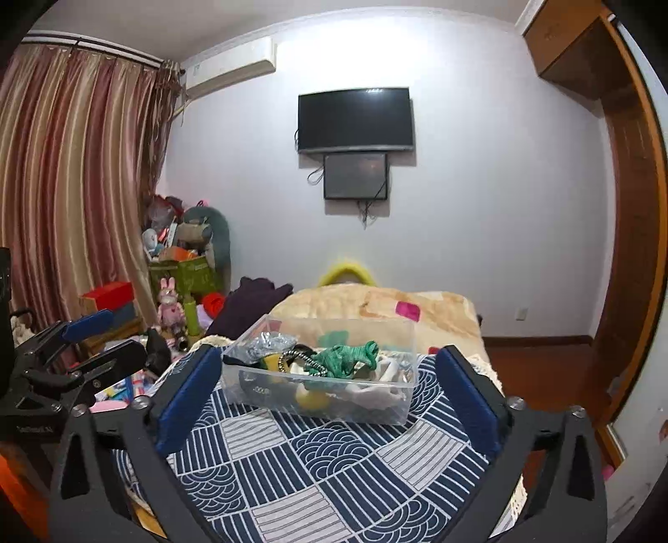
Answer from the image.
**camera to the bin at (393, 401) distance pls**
26.0 centimeters

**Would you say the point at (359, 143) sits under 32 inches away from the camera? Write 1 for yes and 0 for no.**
0

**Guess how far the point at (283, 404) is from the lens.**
30.3 centimeters

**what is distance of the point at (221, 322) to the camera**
86.7 centimeters

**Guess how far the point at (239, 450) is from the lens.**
24.5 centimeters

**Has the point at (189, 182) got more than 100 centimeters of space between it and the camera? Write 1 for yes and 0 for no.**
1

